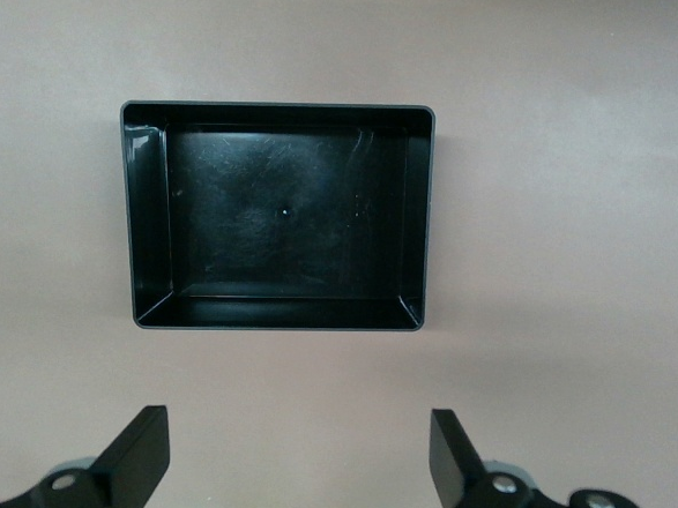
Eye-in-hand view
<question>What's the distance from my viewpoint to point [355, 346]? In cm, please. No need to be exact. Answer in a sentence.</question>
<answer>In this image, the depth of point [355, 346] is roughly 60 cm.</answer>
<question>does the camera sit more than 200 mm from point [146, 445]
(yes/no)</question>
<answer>no</answer>
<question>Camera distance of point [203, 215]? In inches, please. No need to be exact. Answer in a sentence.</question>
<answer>Seen from the camera, point [203, 215] lies at a depth of 22 in.</answer>
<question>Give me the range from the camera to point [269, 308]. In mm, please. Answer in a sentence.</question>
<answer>Point [269, 308] appears at a camera distance of 553 mm.</answer>
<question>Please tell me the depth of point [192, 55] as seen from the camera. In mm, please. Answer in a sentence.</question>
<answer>Looking through the camera, point [192, 55] is about 537 mm away.</answer>
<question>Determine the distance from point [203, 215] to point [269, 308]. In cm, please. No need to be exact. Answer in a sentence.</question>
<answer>The distance from point [203, 215] to point [269, 308] is 15 cm.</answer>
